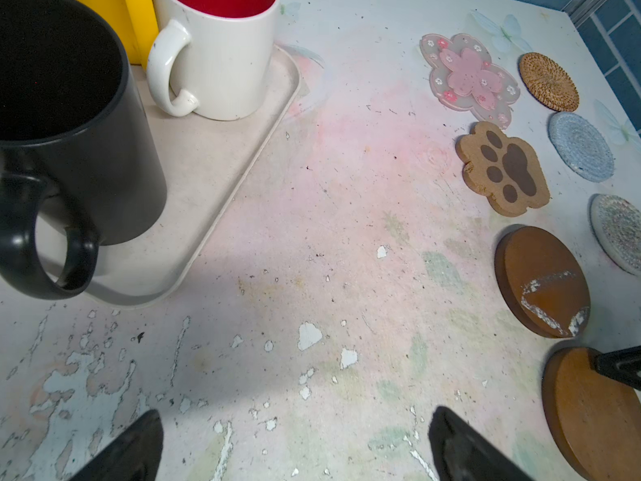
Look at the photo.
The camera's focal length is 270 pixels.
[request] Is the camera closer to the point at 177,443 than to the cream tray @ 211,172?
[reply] yes
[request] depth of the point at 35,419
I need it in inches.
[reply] 5.4 in
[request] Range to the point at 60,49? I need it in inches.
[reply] 5.4 in
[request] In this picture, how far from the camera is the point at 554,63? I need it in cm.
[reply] 48.5 cm
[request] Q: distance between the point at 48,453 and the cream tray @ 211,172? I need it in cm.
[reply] 19.5 cm
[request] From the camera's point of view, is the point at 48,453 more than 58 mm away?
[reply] yes
